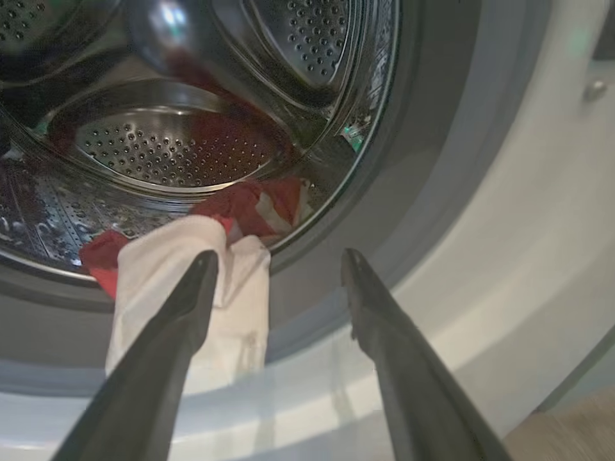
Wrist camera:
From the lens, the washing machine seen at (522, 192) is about 0.149m away.
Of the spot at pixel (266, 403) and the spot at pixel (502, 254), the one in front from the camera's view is the spot at pixel (502, 254).
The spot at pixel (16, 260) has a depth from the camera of 0.200m.
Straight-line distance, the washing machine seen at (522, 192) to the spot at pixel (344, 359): 0.143m.
